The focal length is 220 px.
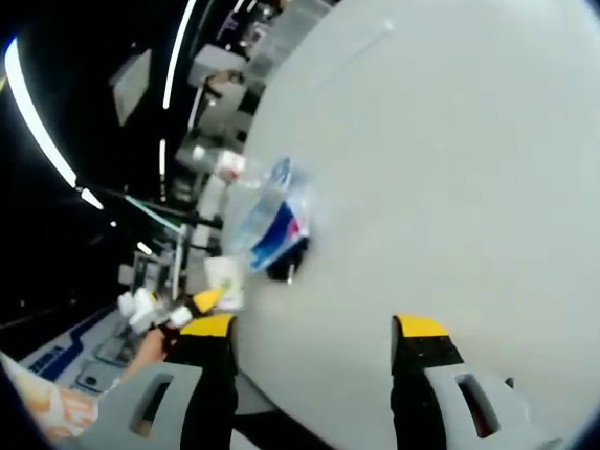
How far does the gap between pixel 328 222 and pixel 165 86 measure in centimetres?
456.7

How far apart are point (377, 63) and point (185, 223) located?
76.1cm

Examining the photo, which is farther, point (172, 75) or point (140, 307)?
point (172, 75)

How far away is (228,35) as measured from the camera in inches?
94.15

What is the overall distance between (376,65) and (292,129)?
238mm

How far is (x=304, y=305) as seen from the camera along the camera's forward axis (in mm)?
255

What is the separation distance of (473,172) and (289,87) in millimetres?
632

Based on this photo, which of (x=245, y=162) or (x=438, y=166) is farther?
(x=245, y=162)

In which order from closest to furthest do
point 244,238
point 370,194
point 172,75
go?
point 370,194 < point 244,238 < point 172,75

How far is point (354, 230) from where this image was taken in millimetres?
217

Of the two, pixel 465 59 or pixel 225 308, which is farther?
pixel 225 308

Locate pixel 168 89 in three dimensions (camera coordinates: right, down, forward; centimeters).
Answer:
(-258.0, -257.6, 312.7)

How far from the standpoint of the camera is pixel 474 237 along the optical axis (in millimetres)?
113

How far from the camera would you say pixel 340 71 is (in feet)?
1.087

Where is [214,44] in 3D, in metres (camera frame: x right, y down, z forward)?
(-1.552, -3.141, 2.710)

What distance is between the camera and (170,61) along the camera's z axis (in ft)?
8.707

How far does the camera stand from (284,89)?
2.091 feet

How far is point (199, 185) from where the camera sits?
4370mm

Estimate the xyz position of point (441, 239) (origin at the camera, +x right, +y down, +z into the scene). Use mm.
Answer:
(100, 11, 135)

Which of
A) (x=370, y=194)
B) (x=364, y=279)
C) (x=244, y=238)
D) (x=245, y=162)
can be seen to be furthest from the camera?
(x=245, y=162)

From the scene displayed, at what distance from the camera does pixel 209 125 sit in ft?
12.794

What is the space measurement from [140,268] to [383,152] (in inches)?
176.15

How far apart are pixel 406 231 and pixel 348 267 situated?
0.070 metres
